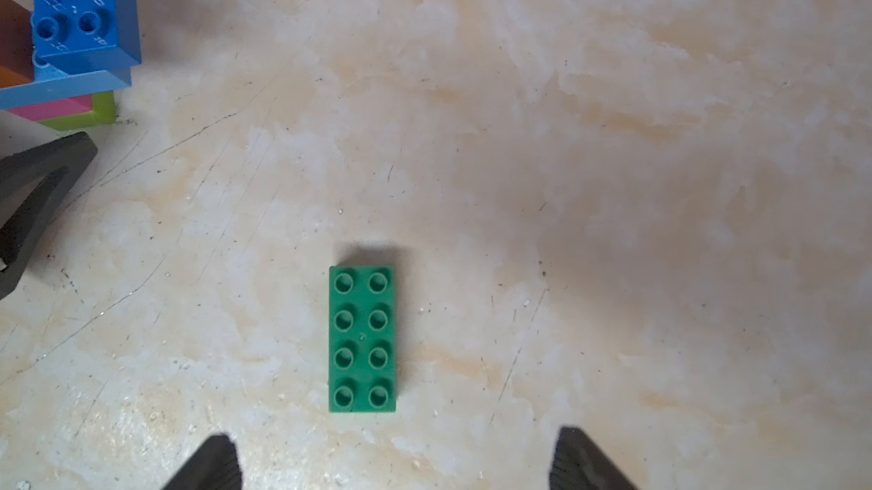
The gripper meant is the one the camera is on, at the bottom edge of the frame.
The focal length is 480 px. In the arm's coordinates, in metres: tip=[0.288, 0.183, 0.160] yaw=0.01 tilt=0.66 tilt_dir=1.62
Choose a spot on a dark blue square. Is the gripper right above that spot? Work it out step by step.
Dark blue square: pixel (85, 17)
Spot straight below the gripper: (396, 374)
Offset right in the picture ≈ -0.123 m
Offset up in the picture ≈ 0.133 m
Picture right, in the arm's axes = (cos(yaw), sin(yaw)) = (cos(0.01), sin(0.01)) = (1.000, 0.010)
Picture up, in the arm's axes = (-sin(yaw), cos(yaw)) = (-0.010, 1.000)
Move = offset right × picture right + offset up × picture up = -0.123 × (1.000, 0.010) + 0.133 × (-0.010, 1.000) = (-0.124, 0.132) m
Target = tip + move = (0.288, 0.183) + (-0.124, 0.132) = (0.164, 0.315) m
Distance to move = √((-0.124)² + 0.132²) = 0.181 m
Lined up (within 0.02 m)? 0.181 ≥ 0.02, so no
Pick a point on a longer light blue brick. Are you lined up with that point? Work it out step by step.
Longer light blue brick: pixel (51, 85)
Spot straight below the gripper: (396, 374)
Offset right in the picture ≈ -0.150 m
Offset up in the picture ≈ 0.116 m
Picture right, in the arm's axes = (cos(yaw), sin(yaw)) = (cos(0.01), sin(0.01)) = (1.000, 0.010)
Picture up, in the arm's axes = (-sin(yaw), cos(yaw)) = (-0.010, 1.000)
Move = offset right × picture right + offset up × picture up = -0.150 × (1.000, 0.010) + 0.116 × (-0.010, 1.000) = (-0.151, 0.115) m
Target = tip + move = (0.288, 0.183) + (-0.151, 0.115) = (0.137, 0.298) m
Distance to move = √((-0.151)² + 0.115²) = 0.190 m
Lined up (within 0.02 m)? 0.190 ≥ 0.02, so no
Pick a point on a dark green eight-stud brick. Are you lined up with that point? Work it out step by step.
Dark green eight-stud brick: pixel (361, 340)
Spot straight below the gripper: (396, 374)
Offset right in the picture ≈ -0.017 m
Offset up in the picture ≈ 0.014 m
Picture right, in the arm's axes = (cos(yaw), sin(yaw)) = (cos(0.01), sin(0.01)) = (1.000, 0.010)
Picture up, in the arm's axes = (-sin(yaw), cos(yaw)) = (-0.010, 1.000)
Move = offset right × picture right + offset up × picture up = -0.017 × (1.000, 0.010) + 0.014 × (-0.010, 1.000) = (-0.017, 0.014) m
Target = tip + move = (0.288, 0.183) + (-0.017, 0.014) = (0.271, 0.197) m
Distance to move = √((-0.017)² + 0.014²) = 0.022 m
Lined up (within 0.02 m)? 0.022 ≥ 0.02, so no
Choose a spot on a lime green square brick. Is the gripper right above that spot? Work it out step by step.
Lime green square brick: pixel (99, 112)
Spot straight below the gripper: (396, 374)
Offset right in the picture ≈ -0.156 m
Offset up in the picture ≈ 0.120 m
Picture right, in the arm's axes = (cos(yaw), sin(yaw)) = (cos(0.01), sin(0.01)) = (1.000, 0.010)
Picture up, in the arm's axes = (-sin(yaw), cos(yaw)) = (-0.010, 1.000)
Move = offset right × picture right + offset up × picture up = -0.156 × (1.000, 0.010) + 0.120 × (-0.010, 1.000) = (-0.157, 0.118) m
Target = tip + move = (0.288, 0.183) + (-0.157, 0.118) = (0.131, 0.301) m
Distance to move = √((-0.157)² + 0.118²) = 0.196 m
Lined up (within 0.02 m)? 0.196 ≥ 0.02, so no
